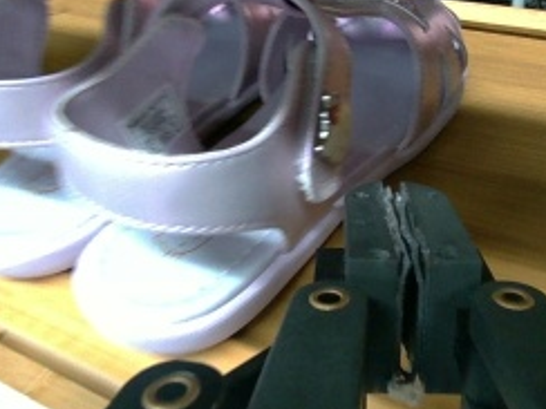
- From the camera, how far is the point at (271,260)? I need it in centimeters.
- about 13.4 cm
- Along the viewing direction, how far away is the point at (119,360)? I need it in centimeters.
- about 13.5 cm
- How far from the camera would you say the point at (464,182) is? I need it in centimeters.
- about 15.5 cm
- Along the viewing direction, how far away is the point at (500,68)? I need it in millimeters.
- about 196 mm
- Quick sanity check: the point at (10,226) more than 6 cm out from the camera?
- yes
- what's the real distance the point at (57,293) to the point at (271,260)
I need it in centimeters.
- about 6.5 cm
